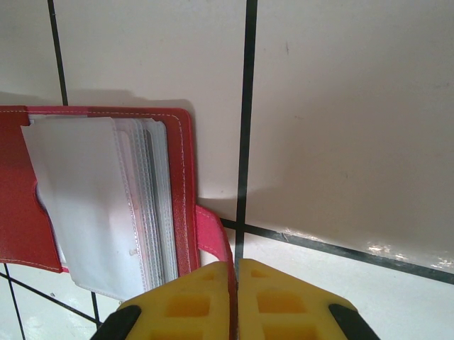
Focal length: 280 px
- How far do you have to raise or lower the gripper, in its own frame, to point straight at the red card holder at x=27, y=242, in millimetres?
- 46 millimetres down
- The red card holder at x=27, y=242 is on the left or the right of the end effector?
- left
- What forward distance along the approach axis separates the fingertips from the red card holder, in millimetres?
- 70 millimetres
